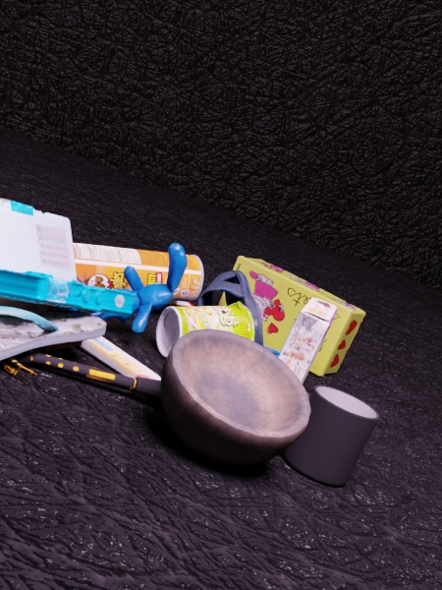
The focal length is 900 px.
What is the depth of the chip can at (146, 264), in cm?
136.3
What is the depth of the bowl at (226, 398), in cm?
95.8
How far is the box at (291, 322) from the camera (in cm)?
149.7
